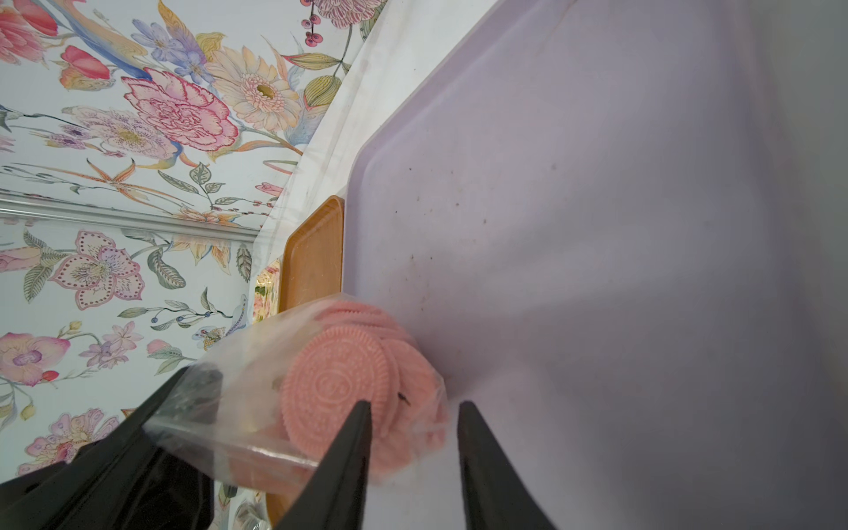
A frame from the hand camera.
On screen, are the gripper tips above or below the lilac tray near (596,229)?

Below

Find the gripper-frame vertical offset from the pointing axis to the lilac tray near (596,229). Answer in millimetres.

Up: 53 mm

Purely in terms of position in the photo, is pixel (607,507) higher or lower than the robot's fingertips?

Lower

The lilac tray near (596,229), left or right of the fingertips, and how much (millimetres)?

Right: 56 mm

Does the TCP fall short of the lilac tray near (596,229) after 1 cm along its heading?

Yes

